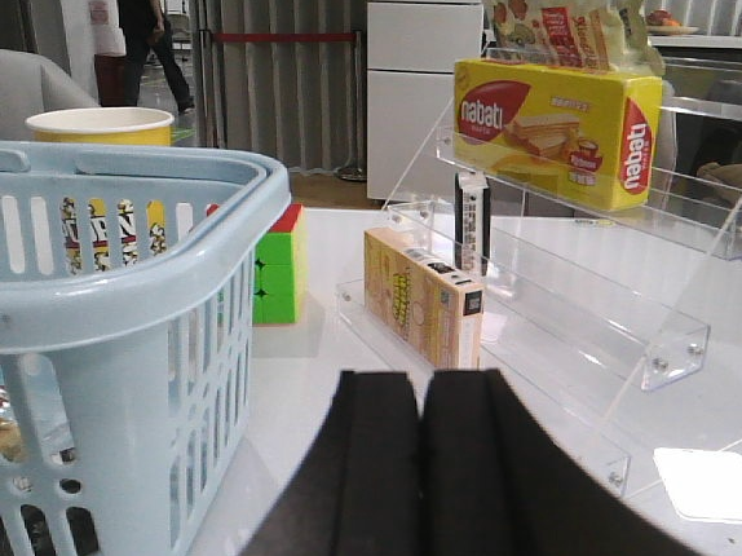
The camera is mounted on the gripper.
Edge to edge, how wide is the yellow nabati box at x=570, y=132 (cm)? Just the number.
9.2
Could you estimate how far the yellow nabati box at x=570, y=132 is from the camera (cm)? Just the number.
46.1
